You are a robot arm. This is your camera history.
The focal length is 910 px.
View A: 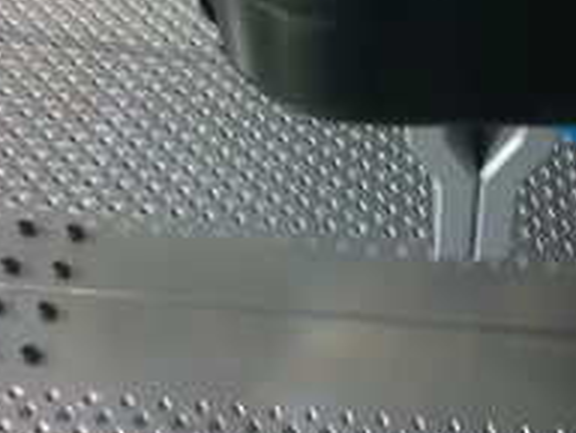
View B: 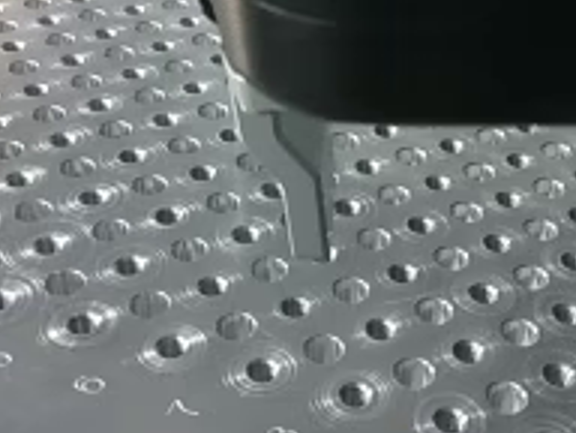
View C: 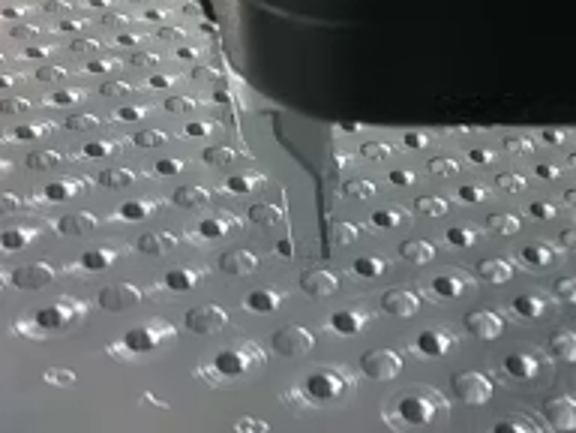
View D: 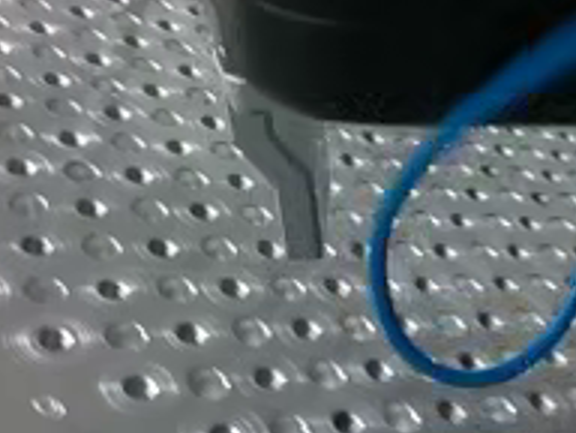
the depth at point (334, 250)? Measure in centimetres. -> It's roughly 24.6 cm from the lens.
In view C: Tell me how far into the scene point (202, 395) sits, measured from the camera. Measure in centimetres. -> About 18.9 cm from the camera.
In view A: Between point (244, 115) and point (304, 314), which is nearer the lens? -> Point (304, 314) is closer.
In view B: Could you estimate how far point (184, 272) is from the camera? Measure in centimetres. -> Roughly 21.6 cm from the viewpoint.
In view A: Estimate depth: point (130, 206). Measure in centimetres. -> Estimated at 61.5 cm.
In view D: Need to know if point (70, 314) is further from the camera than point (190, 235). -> no
